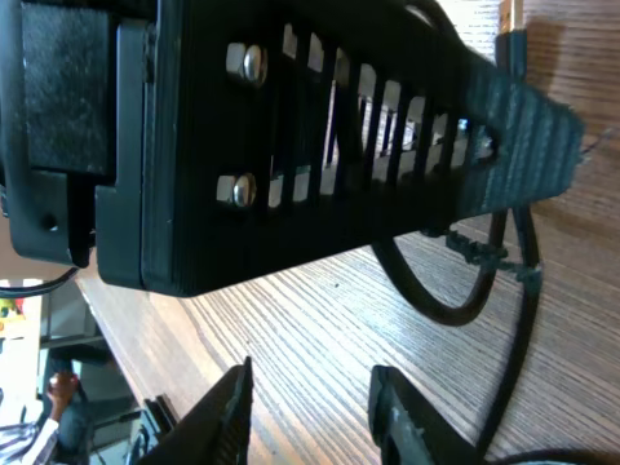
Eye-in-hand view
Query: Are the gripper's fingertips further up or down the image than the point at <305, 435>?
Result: Up.
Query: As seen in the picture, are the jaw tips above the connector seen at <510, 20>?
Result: No.
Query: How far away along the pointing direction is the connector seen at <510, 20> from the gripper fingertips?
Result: 0.121 metres.
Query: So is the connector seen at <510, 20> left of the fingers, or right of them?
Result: Right.
